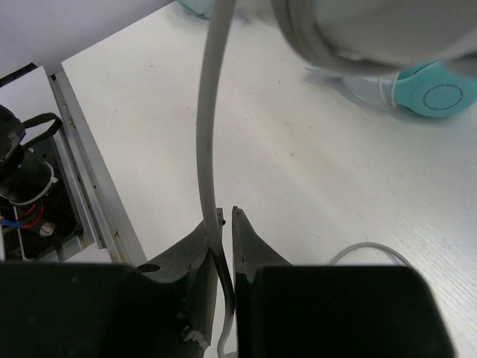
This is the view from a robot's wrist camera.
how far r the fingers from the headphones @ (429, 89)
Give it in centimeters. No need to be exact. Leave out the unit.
27
